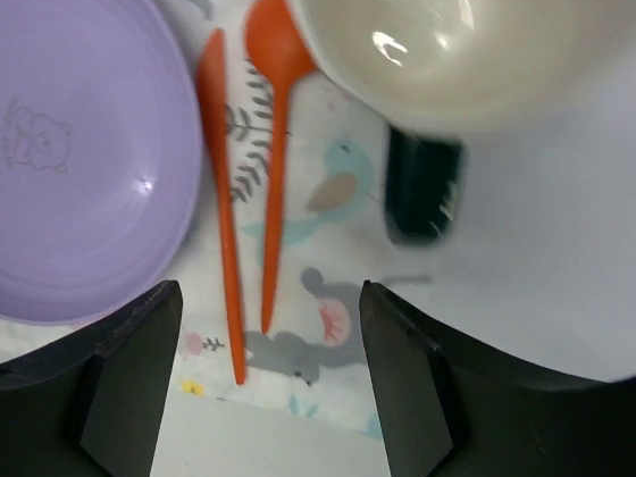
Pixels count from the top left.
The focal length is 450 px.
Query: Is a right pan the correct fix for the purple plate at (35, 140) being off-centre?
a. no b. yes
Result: a
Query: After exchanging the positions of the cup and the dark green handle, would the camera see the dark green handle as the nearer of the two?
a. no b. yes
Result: a
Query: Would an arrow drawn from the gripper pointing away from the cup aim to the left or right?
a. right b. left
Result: b
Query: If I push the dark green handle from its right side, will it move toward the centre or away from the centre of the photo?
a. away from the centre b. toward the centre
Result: b
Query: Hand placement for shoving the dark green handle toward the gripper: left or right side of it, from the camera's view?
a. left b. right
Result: b
